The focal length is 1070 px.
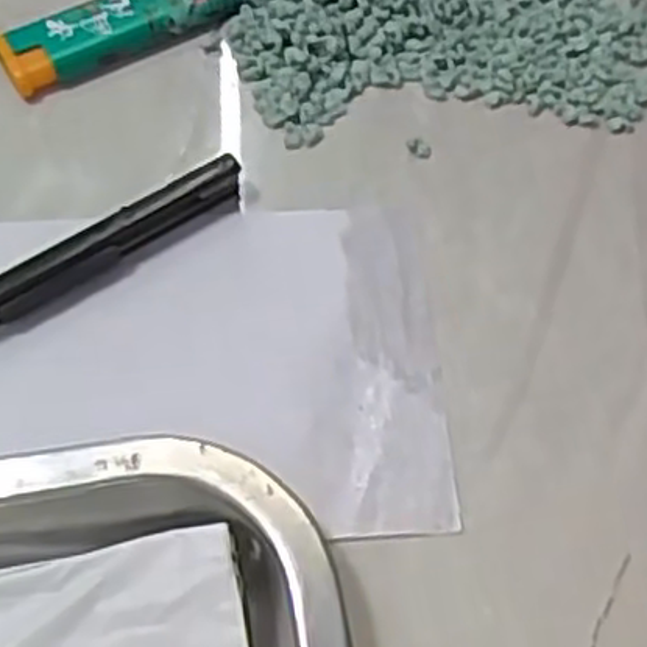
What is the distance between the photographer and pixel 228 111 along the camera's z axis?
0.335m

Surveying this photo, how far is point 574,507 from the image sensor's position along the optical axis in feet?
0.895

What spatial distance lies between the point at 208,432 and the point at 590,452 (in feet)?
0.327

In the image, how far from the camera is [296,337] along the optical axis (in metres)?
0.295

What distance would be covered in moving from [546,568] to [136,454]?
10.4cm

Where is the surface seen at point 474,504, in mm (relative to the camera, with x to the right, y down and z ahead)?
(38, 45, 273)

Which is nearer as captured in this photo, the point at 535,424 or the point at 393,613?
the point at 393,613

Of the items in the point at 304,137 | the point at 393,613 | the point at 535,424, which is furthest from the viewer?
the point at 304,137

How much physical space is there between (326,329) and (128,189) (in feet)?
0.249

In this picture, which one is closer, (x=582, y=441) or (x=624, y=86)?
(x=582, y=441)

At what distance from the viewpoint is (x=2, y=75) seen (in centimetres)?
33.4

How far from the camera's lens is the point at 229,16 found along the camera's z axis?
347mm

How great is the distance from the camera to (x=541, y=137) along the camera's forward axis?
13.00 inches

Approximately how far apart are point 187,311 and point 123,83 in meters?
0.087

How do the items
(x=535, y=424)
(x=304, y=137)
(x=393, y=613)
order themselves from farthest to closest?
(x=304, y=137)
(x=535, y=424)
(x=393, y=613)

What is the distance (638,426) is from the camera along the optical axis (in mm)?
285

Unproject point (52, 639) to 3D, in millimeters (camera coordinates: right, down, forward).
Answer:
(-61, 71, 245)

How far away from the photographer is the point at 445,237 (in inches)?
12.19

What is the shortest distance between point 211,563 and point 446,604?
0.190 ft

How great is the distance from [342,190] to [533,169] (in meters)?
0.059

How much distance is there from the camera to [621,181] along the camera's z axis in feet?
1.068

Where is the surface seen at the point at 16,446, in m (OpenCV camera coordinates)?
(-0.079, 0.031, 0.275)

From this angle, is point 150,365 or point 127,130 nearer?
point 150,365
